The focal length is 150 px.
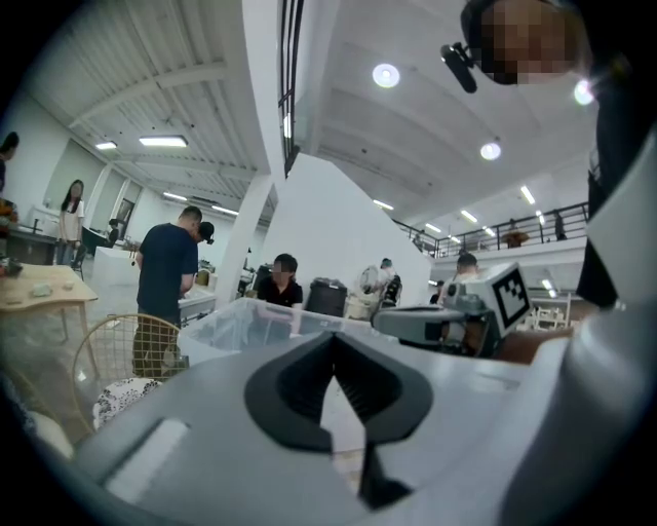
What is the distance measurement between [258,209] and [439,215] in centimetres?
862.1

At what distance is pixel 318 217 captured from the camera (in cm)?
304.6

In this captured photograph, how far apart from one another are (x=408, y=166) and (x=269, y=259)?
237.45 inches

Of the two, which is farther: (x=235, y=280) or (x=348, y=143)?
(x=348, y=143)

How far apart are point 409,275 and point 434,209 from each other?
18.335 ft

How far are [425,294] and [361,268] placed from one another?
6.449 feet

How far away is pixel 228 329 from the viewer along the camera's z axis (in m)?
0.392

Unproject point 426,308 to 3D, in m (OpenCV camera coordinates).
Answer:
(0.141, 0.076, 0.198)

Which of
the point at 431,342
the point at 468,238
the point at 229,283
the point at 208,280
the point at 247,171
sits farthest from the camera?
the point at 468,238

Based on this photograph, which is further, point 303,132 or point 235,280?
point 303,132

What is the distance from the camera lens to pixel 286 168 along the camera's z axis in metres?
3.193

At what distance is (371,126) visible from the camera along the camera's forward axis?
4110 millimetres

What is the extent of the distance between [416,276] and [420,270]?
21.5cm

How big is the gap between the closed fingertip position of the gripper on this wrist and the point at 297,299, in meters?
1.312

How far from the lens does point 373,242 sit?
330.6 cm

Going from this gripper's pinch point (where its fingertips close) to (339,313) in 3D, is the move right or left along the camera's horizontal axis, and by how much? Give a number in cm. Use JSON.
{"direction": "right", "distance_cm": 13.7}

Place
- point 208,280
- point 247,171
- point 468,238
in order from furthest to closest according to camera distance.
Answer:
point 468,238 → point 208,280 → point 247,171

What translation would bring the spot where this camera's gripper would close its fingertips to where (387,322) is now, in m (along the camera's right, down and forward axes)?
(0.057, 0.021, 0.052)

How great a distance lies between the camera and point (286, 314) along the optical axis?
608 millimetres

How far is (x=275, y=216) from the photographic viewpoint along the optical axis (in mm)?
2847

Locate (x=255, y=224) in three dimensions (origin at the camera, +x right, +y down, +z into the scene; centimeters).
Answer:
(-104.3, -45.1, 202.2)

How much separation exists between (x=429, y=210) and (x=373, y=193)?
3086 millimetres

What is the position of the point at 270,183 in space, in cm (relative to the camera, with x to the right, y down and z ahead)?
(-91.8, -113.6, 218.7)

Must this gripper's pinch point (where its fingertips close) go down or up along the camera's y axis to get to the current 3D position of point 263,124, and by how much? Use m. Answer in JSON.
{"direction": "up", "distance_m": 1.445}

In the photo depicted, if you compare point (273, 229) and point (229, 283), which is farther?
point (273, 229)

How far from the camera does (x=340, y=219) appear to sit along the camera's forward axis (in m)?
3.163

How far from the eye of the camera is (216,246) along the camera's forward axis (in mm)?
4578
